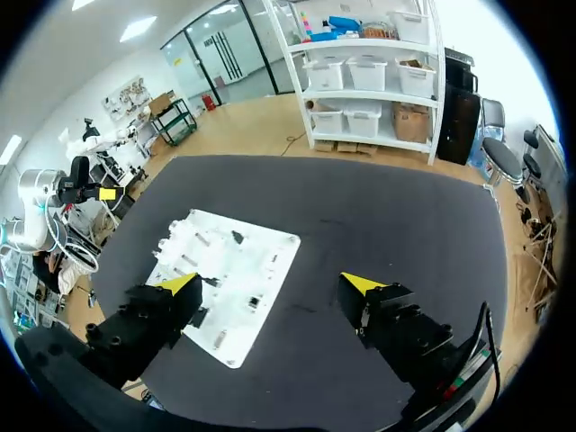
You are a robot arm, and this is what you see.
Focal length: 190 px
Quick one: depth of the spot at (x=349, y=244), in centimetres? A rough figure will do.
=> About 30 centimeters
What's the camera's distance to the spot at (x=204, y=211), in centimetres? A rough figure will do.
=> About 46 centimeters
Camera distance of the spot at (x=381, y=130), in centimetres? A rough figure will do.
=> About 128 centimeters
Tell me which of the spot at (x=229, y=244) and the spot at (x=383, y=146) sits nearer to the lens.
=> The spot at (x=229, y=244)
